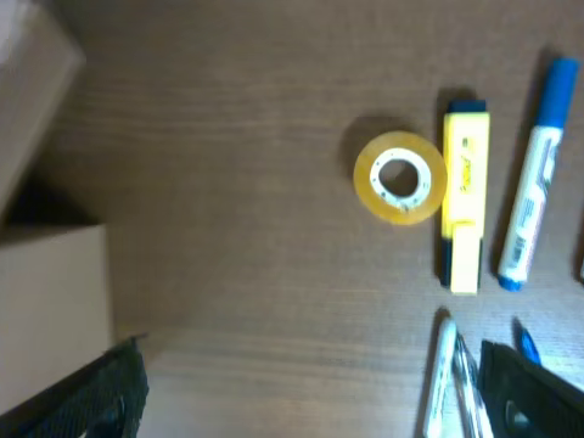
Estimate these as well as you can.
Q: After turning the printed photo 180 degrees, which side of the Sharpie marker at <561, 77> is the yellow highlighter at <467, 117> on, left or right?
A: Right
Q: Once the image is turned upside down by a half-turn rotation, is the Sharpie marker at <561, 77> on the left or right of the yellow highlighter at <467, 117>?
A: Left
